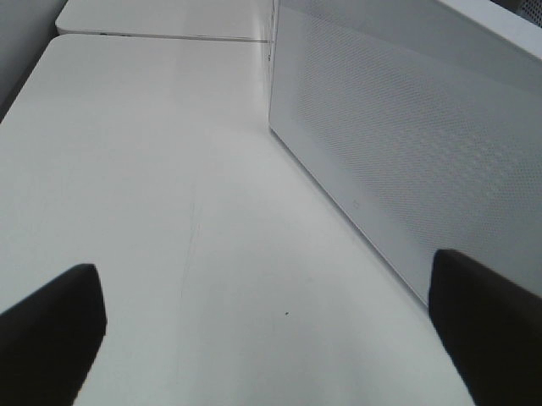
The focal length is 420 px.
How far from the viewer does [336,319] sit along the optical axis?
0.379m

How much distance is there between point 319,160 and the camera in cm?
46.7

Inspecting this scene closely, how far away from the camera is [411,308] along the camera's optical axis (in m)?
0.391

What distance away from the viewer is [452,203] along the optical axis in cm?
31.8

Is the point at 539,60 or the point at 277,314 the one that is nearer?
the point at 539,60

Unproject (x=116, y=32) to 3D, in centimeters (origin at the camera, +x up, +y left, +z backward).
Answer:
(25.0, 25.1, -69.1)

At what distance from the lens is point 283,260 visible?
1.370 feet

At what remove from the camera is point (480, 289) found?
9.7cm

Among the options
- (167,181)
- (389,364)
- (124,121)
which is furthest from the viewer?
(124,121)

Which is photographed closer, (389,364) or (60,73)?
(389,364)

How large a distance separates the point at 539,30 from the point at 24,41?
2.218 ft

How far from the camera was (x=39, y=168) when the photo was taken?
18.98 inches

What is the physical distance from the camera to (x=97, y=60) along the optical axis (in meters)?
0.637

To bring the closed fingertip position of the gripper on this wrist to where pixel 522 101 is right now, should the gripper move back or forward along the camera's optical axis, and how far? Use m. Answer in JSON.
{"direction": "forward", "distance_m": 0.125}

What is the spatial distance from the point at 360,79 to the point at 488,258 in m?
0.174

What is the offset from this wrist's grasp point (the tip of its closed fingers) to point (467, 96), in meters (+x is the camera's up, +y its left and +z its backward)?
(0.090, -0.130, -0.155)

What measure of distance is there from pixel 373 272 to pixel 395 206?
0.077 meters

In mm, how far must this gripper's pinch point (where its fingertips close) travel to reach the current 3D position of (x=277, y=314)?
272

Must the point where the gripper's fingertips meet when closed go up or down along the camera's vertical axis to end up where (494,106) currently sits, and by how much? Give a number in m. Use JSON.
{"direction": "up", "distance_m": 0.080}

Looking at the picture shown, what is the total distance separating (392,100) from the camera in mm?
336

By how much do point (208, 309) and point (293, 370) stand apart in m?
0.091

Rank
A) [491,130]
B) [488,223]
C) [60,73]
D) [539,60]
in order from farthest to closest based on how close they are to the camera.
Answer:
[60,73] → [488,223] → [491,130] → [539,60]

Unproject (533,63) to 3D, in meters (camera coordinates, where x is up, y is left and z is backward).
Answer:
(0.067, -0.146, -0.232)

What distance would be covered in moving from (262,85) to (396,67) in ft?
1.048

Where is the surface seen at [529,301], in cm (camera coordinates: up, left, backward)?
(-2.5, -5.5, -8.9)

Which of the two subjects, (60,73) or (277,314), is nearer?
(277,314)

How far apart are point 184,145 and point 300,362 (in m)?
0.292
